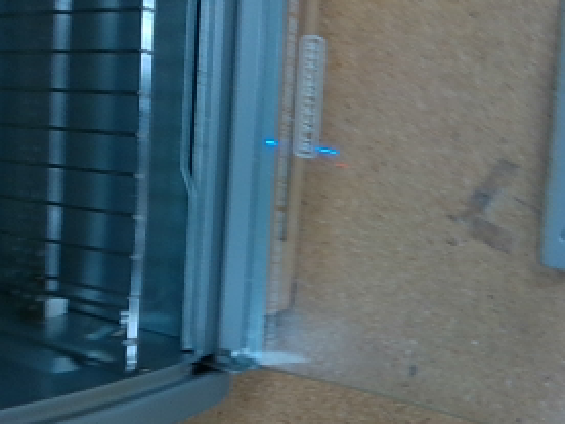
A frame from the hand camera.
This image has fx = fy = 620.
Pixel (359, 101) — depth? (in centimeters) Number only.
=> 36.4
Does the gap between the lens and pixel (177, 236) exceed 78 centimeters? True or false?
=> false
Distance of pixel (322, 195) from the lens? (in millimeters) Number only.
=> 379
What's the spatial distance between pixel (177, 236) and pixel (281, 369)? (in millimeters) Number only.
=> 124
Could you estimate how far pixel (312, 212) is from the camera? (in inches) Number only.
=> 15.1
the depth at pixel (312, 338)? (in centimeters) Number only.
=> 38.7
